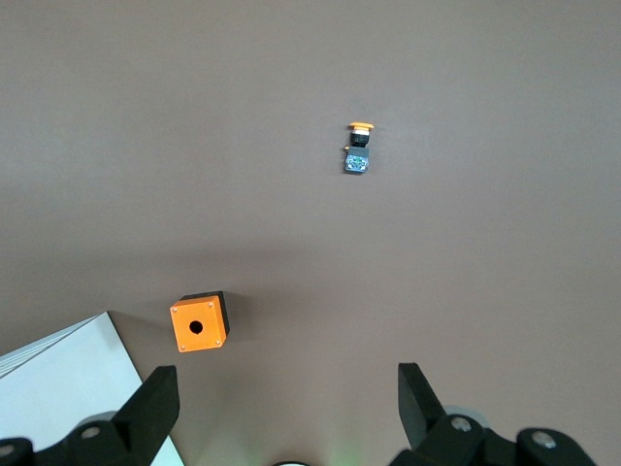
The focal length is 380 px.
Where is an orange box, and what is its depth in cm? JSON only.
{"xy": [199, 316], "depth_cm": 59.6}
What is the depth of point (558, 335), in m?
0.66
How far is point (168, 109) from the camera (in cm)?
61.4
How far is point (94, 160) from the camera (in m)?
0.63
